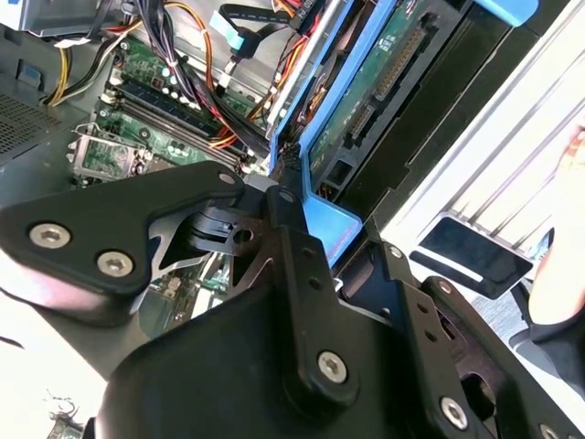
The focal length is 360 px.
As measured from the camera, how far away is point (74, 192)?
0.077 meters

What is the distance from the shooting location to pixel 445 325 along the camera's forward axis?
10.6 cm

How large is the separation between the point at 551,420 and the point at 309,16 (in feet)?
0.598

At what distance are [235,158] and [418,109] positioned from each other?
0.287 meters

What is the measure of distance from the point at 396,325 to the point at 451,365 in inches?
0.60

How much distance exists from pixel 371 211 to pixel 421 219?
1.122 ft

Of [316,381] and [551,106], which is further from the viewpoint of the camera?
[551,106]

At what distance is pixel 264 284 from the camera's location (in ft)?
0.274

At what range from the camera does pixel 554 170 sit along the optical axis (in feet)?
1.366

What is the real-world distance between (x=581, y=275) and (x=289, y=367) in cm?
61.1

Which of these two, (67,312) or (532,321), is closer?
(67,312)

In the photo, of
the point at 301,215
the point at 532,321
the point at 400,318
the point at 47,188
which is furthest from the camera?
the point at 532,321

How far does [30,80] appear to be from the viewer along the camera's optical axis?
1.183ft

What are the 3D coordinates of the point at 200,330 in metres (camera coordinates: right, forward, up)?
(-0.016, 0.065, -0.020)

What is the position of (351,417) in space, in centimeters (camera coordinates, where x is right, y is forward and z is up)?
(1.1, 6.3, -3.5)

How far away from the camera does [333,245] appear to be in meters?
0.132

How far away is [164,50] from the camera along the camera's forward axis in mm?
282

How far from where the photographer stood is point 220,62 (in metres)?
0.358

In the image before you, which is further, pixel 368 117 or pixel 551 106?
pixel 551 106

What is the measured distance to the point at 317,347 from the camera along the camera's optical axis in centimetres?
6.5

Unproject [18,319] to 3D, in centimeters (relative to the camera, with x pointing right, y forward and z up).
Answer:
(-4.8, 6.3, -1.8)

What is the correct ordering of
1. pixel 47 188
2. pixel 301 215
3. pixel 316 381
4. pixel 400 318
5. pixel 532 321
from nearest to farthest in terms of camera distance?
pixel 316 381 < pixel 400 318 < pixel 301 215 < pixel 47 188 < pixel 532 321

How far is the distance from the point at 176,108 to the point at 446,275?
0.394 metres
